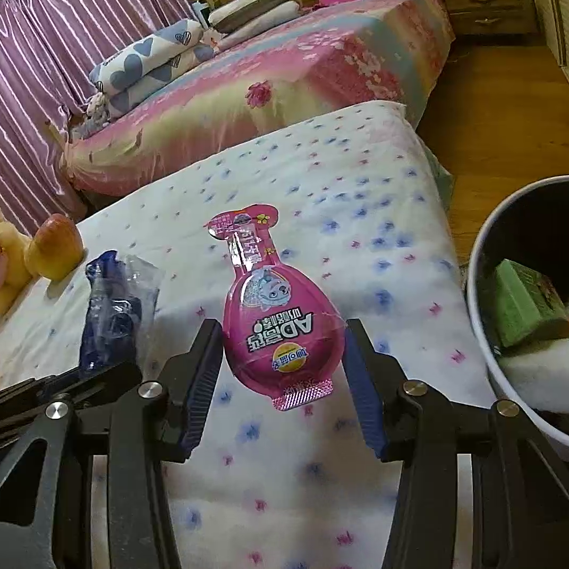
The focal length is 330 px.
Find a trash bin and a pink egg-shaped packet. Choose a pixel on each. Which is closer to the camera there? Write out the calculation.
Trash bin: pixel (485, 330), depth: about 14.0 cm
Pink egg-shaped packet: pixel (278, 320), depth: about 10.9 cm
Comparison: 10.9 < 14.0
Answer: pink egg-shaped packet
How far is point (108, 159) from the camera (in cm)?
119.8
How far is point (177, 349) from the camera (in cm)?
20.4
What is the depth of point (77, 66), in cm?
192.1
